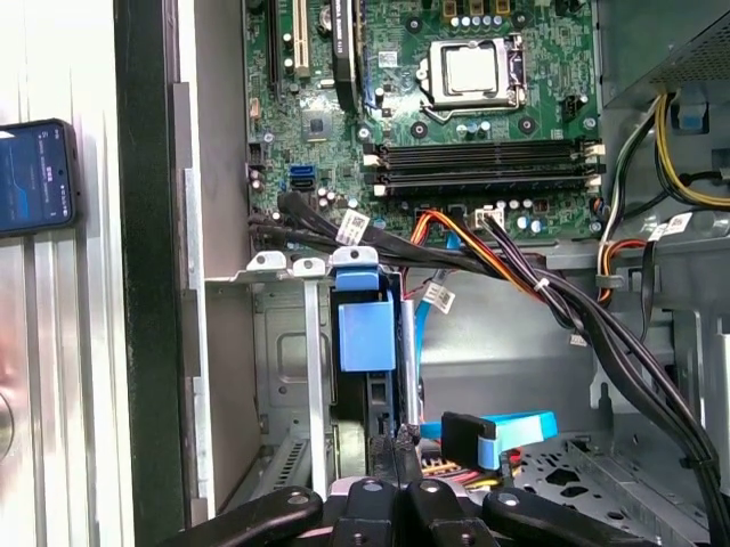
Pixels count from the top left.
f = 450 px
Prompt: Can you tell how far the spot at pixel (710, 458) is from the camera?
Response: 193 mm.

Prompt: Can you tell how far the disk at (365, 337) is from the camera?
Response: 173 mm.

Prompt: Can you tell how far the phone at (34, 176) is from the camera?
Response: 322 mm.

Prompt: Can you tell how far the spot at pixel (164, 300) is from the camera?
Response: 158 mm.

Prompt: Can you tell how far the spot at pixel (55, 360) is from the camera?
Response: 336 mm.

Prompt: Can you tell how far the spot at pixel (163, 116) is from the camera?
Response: 158 mm.

